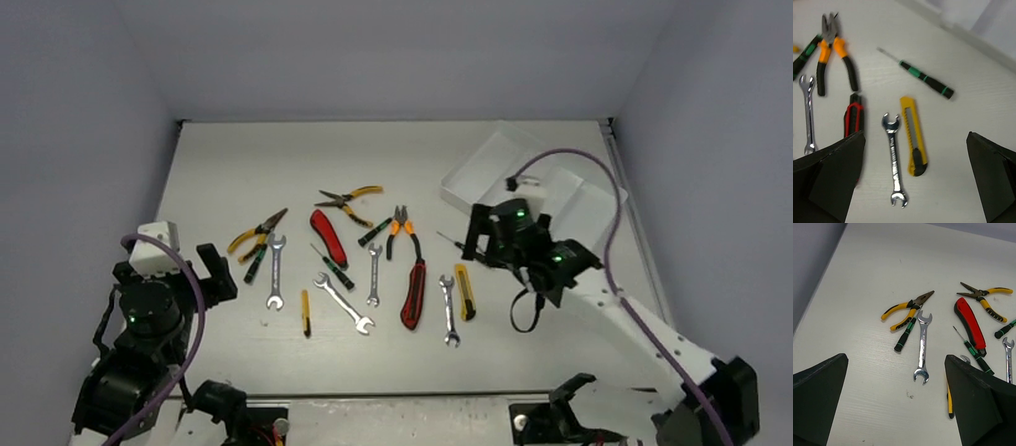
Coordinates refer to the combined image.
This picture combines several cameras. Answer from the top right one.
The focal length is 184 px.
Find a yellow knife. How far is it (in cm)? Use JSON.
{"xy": [913, 135], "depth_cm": 29.0}
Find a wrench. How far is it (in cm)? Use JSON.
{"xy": [894, 158], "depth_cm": 30.0}
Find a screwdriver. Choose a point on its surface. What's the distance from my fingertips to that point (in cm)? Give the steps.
Where the fingertips would meet: pixel (914, 136), depth ≈ 14.9 cm
Screwdriver: pixel (923, 79), depth ≈ 27.9 cm
Forward = object depth − fingertip depth = 27.9 − 14.9 = 13.0 cm
Right of the fingertips ≈ 1.4 cm
Down from the fingertips ≈ -6.9 cm
Straight-line distance = √(forward² + right² + down²) = √(13.0² + 1.4² + (-6.9)²) = 14.8 cm
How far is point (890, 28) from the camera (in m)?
0.298
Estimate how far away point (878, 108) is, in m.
0.304
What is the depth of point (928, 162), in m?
0.292
